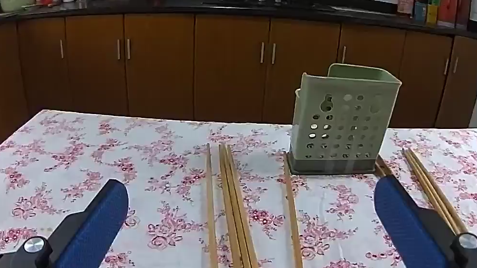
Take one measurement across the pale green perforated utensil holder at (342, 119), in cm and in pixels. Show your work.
True span ≈ 15.8 cm
Opposite edges: (337, 174), (351, 65)
Apparent span = √((351 - 337)² + (174 - 65)²) = 110 px
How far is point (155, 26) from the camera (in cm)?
145.9
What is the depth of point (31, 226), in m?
0.240
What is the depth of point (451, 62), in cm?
160.4
